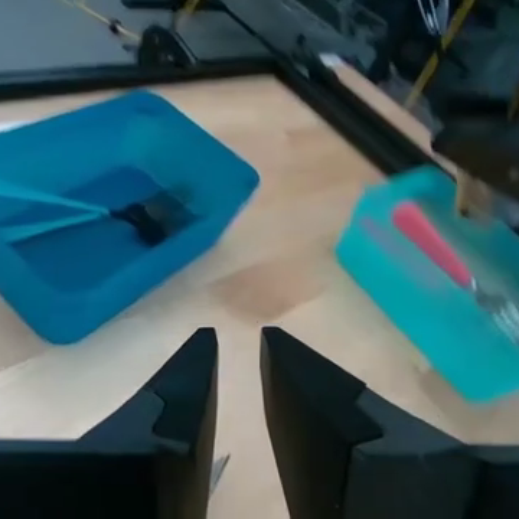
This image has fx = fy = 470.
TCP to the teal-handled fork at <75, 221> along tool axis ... 232 mm.
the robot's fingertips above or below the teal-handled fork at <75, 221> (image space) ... Below.
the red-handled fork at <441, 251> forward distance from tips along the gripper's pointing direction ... 223 mm.
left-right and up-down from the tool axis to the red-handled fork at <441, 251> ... 169 mm to the right, then 51 mm down.
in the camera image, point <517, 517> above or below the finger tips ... Below.
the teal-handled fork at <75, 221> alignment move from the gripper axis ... 96 mm to the left, then 31 mm down.
